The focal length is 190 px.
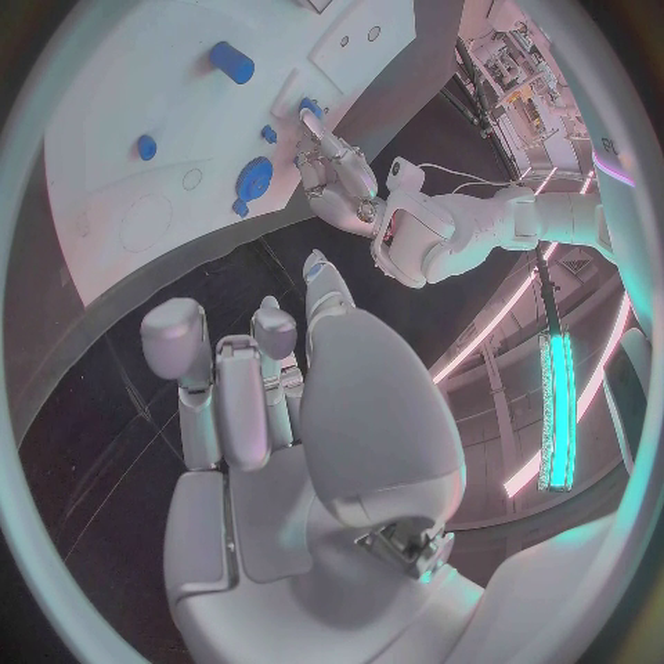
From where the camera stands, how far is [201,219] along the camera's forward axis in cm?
20.4

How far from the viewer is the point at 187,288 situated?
0.605 metres

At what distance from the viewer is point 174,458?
473mm

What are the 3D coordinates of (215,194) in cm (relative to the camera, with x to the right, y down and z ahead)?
(-14.4, -14.2, 19.2)

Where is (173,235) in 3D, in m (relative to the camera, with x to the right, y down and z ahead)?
(-0.193, -0.097, 0.178)

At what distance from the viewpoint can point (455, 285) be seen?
3.381 ft

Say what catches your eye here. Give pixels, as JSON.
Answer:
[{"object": "board", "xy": [154, 125]}]

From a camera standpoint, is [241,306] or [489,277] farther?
[489,277]

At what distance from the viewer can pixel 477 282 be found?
3.322 feet

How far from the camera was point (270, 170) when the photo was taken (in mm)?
228

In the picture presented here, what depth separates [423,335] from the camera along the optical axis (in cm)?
114.7

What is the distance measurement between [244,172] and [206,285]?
600 mm

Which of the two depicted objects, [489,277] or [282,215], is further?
[489,277]

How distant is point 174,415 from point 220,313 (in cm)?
37.0

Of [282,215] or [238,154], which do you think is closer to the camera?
[238,154]

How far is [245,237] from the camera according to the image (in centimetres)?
35.5

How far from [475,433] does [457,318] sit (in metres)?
2.014

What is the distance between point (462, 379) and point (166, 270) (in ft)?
10.230
